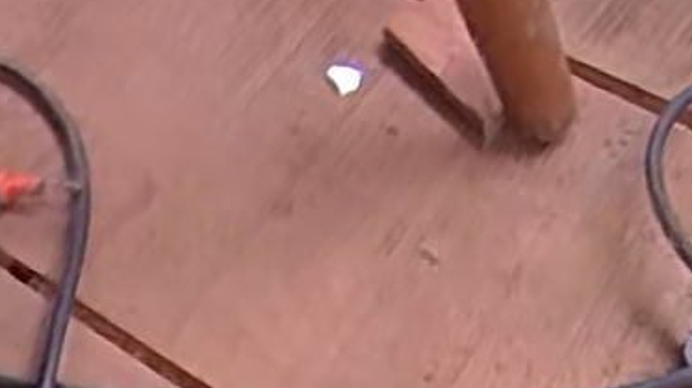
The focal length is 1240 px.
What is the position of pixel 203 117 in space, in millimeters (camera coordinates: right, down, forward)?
(-60, -32, 531)

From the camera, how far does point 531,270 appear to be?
0.467 meters

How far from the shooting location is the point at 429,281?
0.469 metres

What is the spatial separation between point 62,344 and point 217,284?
0.200 ft

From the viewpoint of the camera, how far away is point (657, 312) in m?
0.445

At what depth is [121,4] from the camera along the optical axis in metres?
0.578

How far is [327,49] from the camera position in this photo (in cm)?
54.0

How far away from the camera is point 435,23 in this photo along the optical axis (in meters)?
0.521

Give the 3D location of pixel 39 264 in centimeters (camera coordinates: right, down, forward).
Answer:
(-12.0, 2.8, 50.3)

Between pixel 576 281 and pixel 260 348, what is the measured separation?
0.120m

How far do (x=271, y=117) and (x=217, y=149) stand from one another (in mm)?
27

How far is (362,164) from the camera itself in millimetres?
505

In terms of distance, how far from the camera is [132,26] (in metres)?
0.569

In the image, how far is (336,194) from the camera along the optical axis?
0.496 m

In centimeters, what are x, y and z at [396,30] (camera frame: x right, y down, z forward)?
(2.2, -7.1, 53.4)
